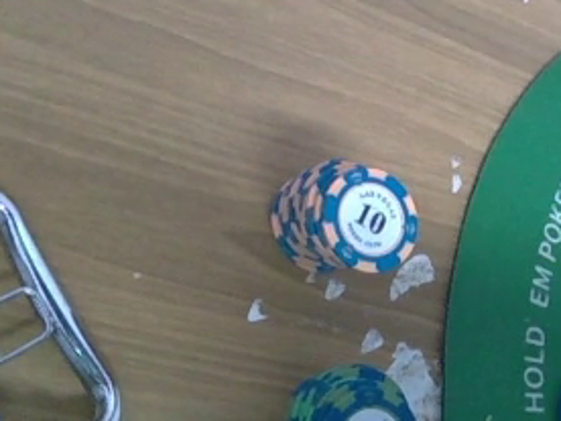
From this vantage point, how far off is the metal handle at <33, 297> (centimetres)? 29.5 centimeters
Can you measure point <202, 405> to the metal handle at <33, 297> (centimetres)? 7.5 centimeters
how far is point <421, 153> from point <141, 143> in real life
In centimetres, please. 13.2 centimeters
